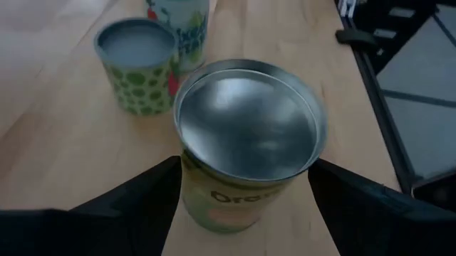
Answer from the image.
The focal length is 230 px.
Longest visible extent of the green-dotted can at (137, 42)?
8.2 cm
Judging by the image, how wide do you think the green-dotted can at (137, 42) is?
5.5 cm
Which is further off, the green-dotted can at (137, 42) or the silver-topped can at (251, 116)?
the green-dotted can
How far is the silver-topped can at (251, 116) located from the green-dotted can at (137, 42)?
13.9 cm
